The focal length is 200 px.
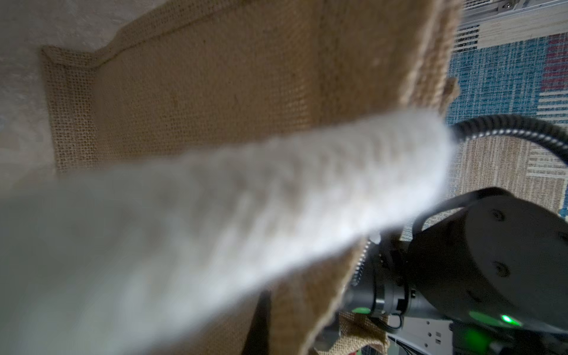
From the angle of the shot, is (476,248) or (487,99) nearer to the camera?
(476,248)

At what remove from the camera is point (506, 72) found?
54.9cm

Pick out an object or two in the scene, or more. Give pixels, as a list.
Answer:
- white rope handle (245,200)

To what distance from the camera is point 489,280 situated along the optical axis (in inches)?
4.09

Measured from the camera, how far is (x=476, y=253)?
4.36 inches

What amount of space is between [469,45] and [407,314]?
2.601ft

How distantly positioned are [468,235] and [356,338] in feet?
0.499

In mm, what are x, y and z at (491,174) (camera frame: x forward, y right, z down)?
(588, 635, -9)

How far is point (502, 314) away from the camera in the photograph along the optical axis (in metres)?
0.106

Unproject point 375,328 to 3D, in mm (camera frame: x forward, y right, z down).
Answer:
(202, 99, 145)

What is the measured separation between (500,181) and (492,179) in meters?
0.016

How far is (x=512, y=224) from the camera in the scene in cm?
11.2

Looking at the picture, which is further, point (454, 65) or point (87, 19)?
point (454, 65)

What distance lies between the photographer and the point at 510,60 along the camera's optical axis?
0.543 meters

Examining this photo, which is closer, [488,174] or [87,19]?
[87,19]

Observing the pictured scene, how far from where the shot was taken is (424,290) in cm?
14.9

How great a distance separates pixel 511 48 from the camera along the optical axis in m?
0.538

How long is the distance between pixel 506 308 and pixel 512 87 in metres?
0.752
